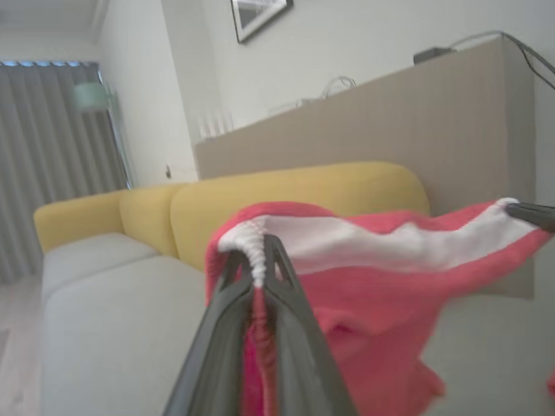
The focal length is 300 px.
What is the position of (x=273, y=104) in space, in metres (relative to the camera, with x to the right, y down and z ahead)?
(-0.024, -0.573, 1.605)

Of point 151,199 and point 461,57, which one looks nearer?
point 461,57

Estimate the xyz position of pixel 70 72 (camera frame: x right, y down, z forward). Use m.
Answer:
(-2.138, -1.406, 2.788)

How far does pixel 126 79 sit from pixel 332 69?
2059 mm

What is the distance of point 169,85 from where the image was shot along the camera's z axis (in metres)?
1.85

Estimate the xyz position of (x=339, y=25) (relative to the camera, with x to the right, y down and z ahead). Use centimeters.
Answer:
(25.7, -75.6, 119.9)

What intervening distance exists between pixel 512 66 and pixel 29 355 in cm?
205.0

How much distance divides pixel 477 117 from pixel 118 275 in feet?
4.18

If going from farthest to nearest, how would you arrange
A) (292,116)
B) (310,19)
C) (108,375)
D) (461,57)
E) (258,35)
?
(258,35) → (310,19) → (292,116) → (461,57) → (108,375)

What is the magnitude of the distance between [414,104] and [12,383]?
1.76 meters

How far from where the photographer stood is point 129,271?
1.19m

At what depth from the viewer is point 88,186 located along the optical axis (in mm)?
2944

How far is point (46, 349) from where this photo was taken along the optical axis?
0.73 m

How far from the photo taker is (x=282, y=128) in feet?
3.81

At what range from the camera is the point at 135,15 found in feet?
6.60

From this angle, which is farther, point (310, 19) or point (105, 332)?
point (310, 19)

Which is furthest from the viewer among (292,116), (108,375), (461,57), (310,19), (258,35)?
(258,35)

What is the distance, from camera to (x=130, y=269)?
1199mm

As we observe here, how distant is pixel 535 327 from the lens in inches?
20.97

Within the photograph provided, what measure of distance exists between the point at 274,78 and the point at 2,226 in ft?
9.37

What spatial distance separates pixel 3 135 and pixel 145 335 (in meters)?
3.04

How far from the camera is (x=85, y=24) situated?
9.190 ft
